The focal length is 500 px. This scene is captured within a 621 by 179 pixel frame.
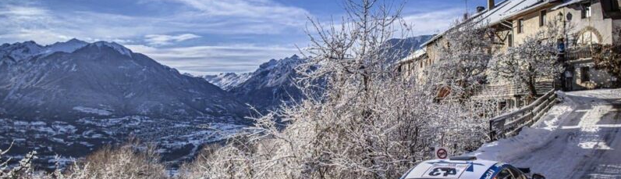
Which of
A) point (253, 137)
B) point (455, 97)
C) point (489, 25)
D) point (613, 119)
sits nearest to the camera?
point (253, 137)

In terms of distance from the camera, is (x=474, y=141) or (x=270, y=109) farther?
(x=474, y=141)

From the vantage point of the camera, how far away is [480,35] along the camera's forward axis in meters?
39.4

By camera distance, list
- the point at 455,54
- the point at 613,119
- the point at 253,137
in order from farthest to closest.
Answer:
the point at 455,54
the point at 613,119
the point at 253,137

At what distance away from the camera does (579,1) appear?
4141 centimetres

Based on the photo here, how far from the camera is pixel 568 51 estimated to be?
136ft

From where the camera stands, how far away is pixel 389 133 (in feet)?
40.4

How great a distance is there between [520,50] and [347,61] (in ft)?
86.6

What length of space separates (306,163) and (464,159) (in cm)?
474

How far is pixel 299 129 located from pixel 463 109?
8497 mm

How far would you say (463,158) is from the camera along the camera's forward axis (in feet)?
25.6

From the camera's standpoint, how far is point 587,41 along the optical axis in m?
42.0

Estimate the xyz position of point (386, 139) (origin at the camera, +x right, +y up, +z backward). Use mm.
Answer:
(1864, -1226, -12120)

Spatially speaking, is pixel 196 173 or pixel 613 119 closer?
pixel 196 173

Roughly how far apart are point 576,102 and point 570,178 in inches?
801

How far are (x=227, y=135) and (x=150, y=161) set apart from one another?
2167 inches

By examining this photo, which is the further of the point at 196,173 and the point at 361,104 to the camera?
the point at 196,173

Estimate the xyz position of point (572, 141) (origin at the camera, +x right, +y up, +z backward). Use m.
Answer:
(9.48, -1.90, -17.87)

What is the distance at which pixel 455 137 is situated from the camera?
1483 cm

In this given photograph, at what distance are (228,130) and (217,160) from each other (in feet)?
2.70

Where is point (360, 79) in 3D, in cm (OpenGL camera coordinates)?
(132, 27, -1325)

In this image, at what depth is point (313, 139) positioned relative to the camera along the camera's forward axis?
39.9 ft

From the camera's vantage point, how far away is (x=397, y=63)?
13365 mm
